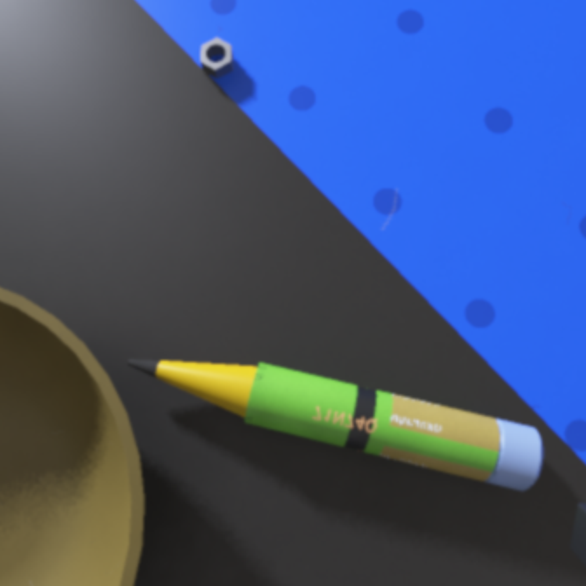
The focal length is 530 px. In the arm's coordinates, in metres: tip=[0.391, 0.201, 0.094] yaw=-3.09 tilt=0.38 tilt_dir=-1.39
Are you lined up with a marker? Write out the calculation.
Marker: at (363, 419)
Going straight down, the gripper lands at: (279, 471)
Error right in the picture: about 0.022 m
Error up in the picture: about 0.016 m
Picture right, in the arm's axes = (cos(yaw), sin(yaw)) = (cos(-3.09), sin(-3.09)) = (-0.999, -0.052)
Picture up, in the arm's axes = (-sin(yaw), cos(yaw)) = (0.052, -0.999)
Move = error right * picture right + error up * picture up = 0.022 * (-0.999, -0.052) + 0.016 * (0.052, -0.999) = (-0.021, -0.017) m
New position = tip + move = (0.391, 0.201) + (-0.021, -0.017) = (0.370, 0.184) m
Distance to move = sqrt((-0.021)^2 + (-0.017)^2) = 0.027 m
Lined up (within 0.02 m)? 0.027 >= 0.02, so no
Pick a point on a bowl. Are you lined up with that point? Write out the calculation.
Bowl: at (9, 459)
Going straight down, the gripper lands at: (279, 471)
Error right in the picture: about -0.077 m
Error up in the picture: about 0.001 m
Picture right, in the arm's axes = (cos(yaw), sin(yaw)) = (cos(-3.09), sin(-3.09)) = (-0.999, -0.052)
Picture up, in the arm's axes = (-sin(yaw), cos(yaw)) = (0.052, -0.999)
Move = error right * picture right + error up * picture up = -0.077 * (-0.999, -0.052) + 0.001 * (0.052, -0.999) = (0.077, 0.003) m
New position = tip + move = (0.391, 0.201) + (0.077, 0.003) = (0.468, 0.204) m
Distance to move = sqrt(0.077^2 + 0.003^2) = 0.077 m
Lined up (within 0.02 m)? 0.077 >= 0.02, so no
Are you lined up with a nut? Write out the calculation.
Nut: at (211, 51)
Going straight down, the gripper lands at: (279, 471)
Error right in the picture: about -0.025 m
Error up in the picture: about 0.130 m
Picture right, in the arm's axes = (cos(yaw), sin(yaw)) = (cos(-3.09), sin(-3.09)) = (-0.999, -0.052)
Picture up, in the arm's axes = (-sin(yaw), cos(yaw)) = (0.052, -0.999)
Move = error right * picture right + error up * picture up = -0.025 * (-0.999, -0.052) + 0.130 * (0.052, -0.999) = (0.032, -0.129) m
New position = tip + move = (0.391, 0.201) + (0.032, -0.129) = (0.423, 0.072) m
Distance to move = sqrt(0.032^2 + (-0.129)^2) = 0.133 m
Lined up (within 0.02 m)? 0.133 >= 0.02, so no
